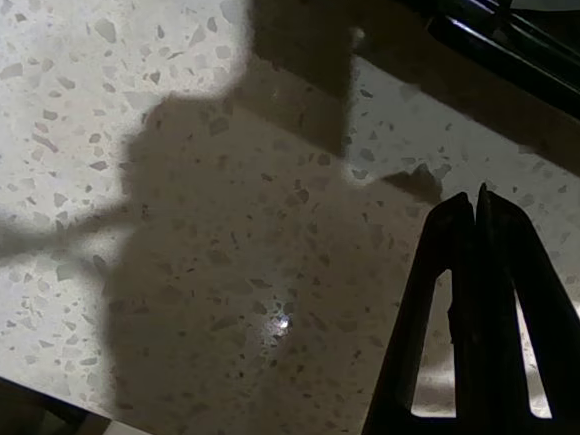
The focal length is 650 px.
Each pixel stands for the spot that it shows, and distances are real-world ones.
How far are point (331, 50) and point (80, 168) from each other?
0.069m

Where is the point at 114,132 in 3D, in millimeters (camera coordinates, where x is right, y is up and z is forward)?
(-41, 20, 167)

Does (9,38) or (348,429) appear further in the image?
(348,429)

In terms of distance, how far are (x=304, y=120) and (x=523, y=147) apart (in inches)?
2.10

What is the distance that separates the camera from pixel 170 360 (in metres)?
0.192

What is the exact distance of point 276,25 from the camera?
15.1 cm

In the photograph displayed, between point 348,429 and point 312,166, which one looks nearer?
point 312,166

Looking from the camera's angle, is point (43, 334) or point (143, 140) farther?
point (43, 334)

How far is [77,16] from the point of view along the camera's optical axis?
15.8 centimetres

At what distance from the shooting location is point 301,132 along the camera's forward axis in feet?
0.525

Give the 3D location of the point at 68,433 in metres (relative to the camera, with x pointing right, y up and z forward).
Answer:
(-0.433, -0.433, 1.386)

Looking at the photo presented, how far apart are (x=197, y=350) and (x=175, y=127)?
64 millimetres

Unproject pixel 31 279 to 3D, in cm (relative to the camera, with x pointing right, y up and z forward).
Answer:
(-6.7, -1.7, 18.8)

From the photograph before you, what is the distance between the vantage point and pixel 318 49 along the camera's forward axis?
0.152 meters

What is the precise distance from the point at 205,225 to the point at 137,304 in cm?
3.1

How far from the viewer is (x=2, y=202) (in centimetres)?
18.0

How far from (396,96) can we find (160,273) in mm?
78

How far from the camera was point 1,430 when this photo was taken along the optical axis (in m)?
1.110

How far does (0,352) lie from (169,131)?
0.279ft

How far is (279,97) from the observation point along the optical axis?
15.8cm

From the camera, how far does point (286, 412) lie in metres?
0.194
